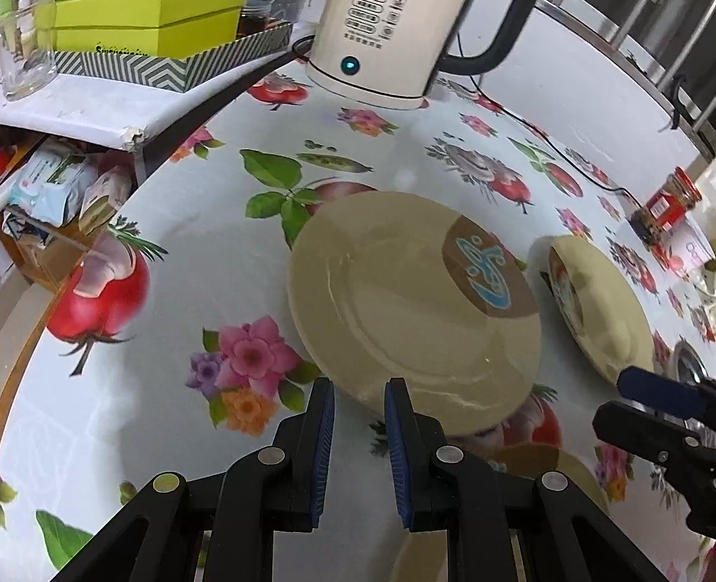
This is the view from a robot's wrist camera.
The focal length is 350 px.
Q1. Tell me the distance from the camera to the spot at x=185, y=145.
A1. 209 millimetres

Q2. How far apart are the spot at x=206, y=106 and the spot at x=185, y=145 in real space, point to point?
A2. 122 millimetres

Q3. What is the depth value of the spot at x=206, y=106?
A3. 291 millimetres

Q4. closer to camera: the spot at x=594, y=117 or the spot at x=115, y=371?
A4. The spot at x=115, y=371

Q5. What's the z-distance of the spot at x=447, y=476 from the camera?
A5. 71 millimetres

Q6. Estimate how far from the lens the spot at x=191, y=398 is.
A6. 131 millimetres

